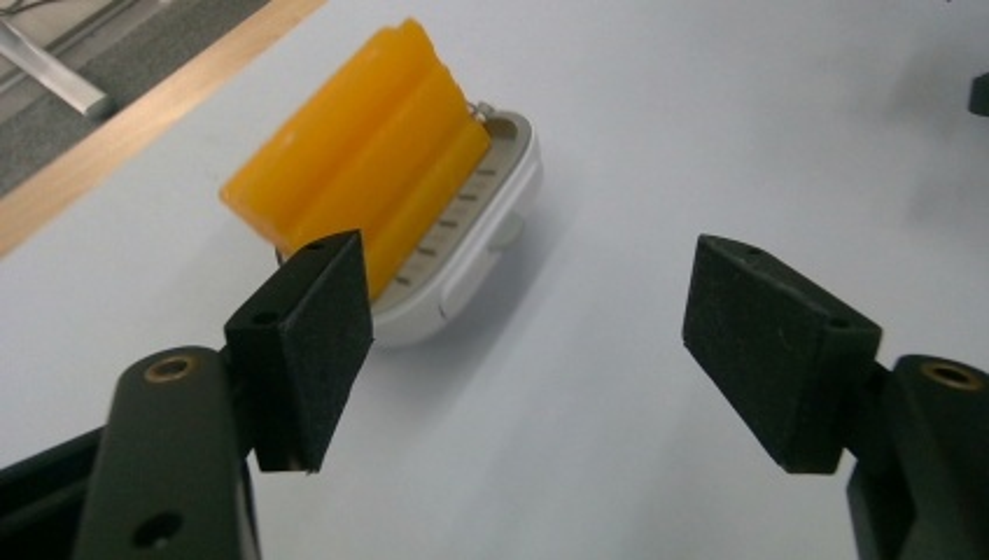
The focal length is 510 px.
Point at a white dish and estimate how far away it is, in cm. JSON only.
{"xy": [495, 220], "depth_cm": 22.1}
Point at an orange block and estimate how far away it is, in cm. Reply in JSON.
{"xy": [362, 164], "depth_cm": 19.3}
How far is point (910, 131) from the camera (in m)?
0.298
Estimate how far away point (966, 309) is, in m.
0.249
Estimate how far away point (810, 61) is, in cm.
32.4
